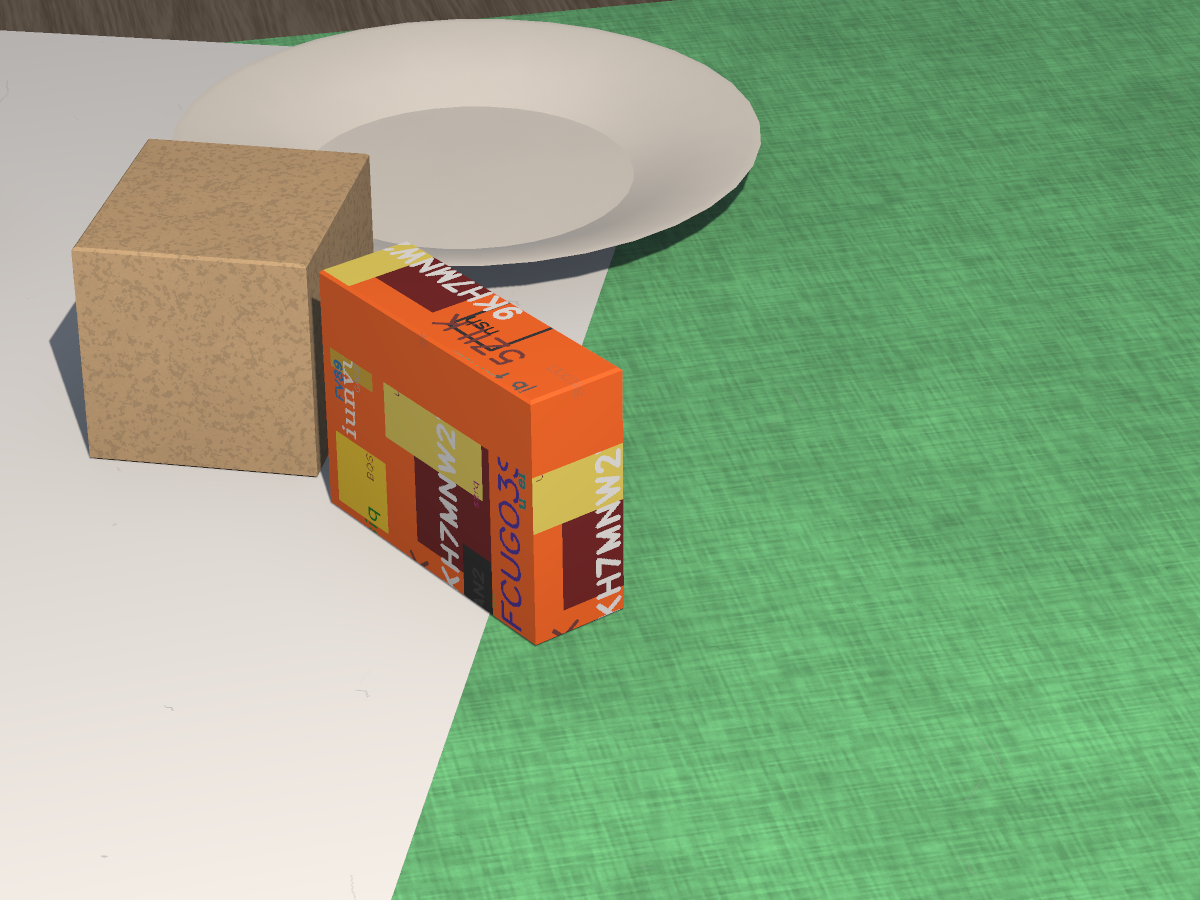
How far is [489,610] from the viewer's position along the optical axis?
3.041 feet

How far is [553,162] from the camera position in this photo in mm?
1156

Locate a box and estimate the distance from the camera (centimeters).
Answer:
(215, 304), 96.8 centimeters

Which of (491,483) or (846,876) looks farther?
(491,483)

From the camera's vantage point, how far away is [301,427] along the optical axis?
98.2cm

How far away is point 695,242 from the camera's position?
1115mm

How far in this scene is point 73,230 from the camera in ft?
3.69

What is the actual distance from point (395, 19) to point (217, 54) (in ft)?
7.09

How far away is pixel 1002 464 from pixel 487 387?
0.566ft

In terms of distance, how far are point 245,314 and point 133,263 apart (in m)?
0.03

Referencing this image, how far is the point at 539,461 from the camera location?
88.9 centimetres

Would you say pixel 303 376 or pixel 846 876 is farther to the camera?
pixel 303 376

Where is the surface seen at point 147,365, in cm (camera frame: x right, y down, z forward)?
(-12.3, -2.3, 98.1)

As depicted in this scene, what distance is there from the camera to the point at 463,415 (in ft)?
2.97

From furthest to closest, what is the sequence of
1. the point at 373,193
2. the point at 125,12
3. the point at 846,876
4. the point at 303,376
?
the point at 125,12 → the point at 373,193 → the point at 303,376 → the point at 846,876

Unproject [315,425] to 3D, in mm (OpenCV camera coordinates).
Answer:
(-78, -7, 982)

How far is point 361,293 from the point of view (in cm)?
93.0

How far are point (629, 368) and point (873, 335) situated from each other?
2.93 inches
